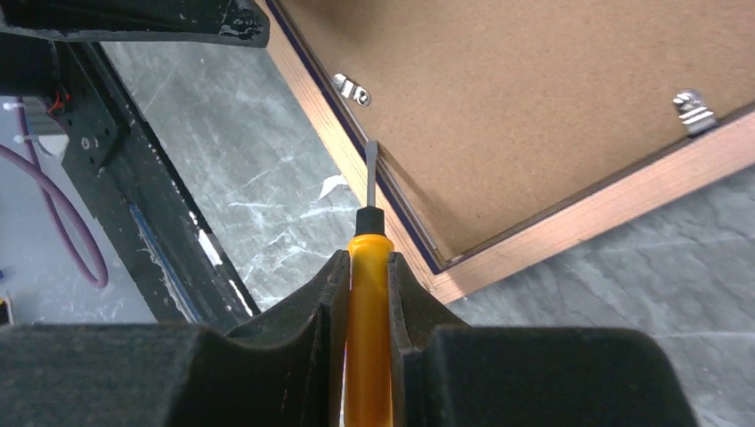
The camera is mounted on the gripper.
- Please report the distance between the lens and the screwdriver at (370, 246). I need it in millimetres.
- roughly 147 mm
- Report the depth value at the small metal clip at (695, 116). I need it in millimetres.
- roughly 131 mm
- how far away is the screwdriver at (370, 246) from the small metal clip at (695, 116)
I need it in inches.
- roughly 4.8 in
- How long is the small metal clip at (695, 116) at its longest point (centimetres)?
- roughly 1.6 cm
